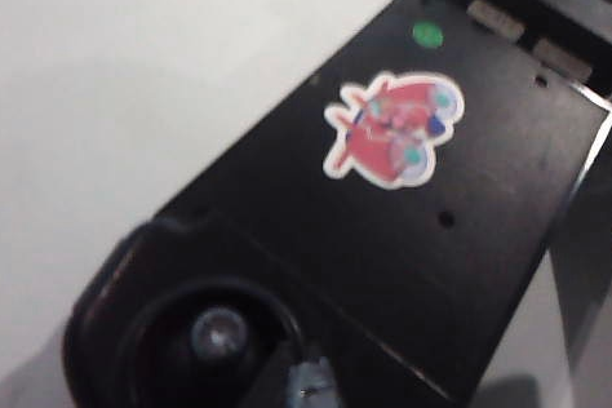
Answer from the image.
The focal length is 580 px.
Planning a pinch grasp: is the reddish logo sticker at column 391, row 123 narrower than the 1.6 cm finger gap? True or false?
false
